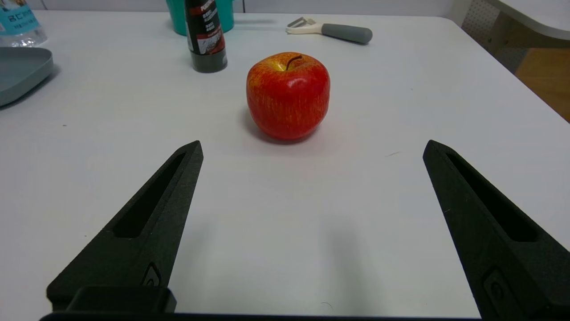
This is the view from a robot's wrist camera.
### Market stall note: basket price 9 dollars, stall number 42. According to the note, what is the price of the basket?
The basket's price is 9 dollars.

### distance camera the point near (176, 18)
In m, please. Answer in JSON.
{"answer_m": 0.473}

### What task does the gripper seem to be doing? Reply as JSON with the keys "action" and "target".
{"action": "reaching to pick up", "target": "apple"}

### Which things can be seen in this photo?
In view are an apple, a dark bottle, a peeler-like tool with a grey handle, a teal container, part of a clear plastic bottle, part of a grey dish, a white table and two black gripper fingers.

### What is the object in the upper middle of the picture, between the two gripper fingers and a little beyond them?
It is a red apple.

